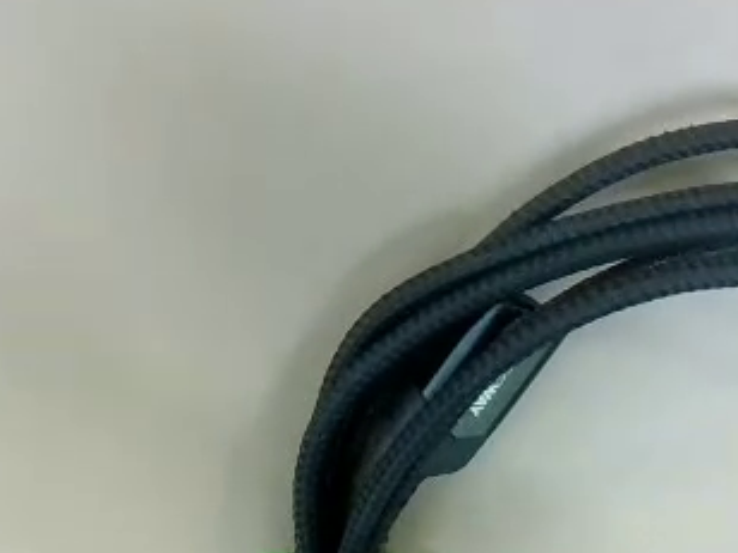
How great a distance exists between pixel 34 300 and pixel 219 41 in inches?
2.20

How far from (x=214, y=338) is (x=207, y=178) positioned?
2.8 cm

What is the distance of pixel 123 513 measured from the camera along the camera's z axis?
6.27 inches

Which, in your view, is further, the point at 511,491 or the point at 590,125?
the point at 511,491

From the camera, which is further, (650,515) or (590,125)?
(650,515)

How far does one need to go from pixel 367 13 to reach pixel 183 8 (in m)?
0.028

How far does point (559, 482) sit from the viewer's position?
6.08 inches

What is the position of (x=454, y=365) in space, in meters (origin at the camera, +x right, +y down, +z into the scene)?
(0.013, 0.014, 0.135)

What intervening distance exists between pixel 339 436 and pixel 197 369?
28 mm

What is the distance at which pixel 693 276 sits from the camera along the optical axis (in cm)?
12.7

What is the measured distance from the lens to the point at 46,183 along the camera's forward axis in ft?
0.452

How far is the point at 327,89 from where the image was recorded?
0.434 feet

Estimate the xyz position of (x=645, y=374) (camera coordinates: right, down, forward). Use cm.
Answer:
(4.9, 1.7, 14.7)

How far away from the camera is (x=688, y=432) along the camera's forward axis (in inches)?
5.91

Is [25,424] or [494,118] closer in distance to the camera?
[494,118]

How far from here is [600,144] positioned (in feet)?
0.439

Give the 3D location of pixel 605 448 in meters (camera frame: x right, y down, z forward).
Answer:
(0.043, 0.031, 0.152)

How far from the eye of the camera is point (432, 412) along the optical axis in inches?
5.30

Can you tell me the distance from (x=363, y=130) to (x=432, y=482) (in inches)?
2.55

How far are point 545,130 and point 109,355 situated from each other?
83 millimetres

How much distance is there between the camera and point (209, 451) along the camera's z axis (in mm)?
154
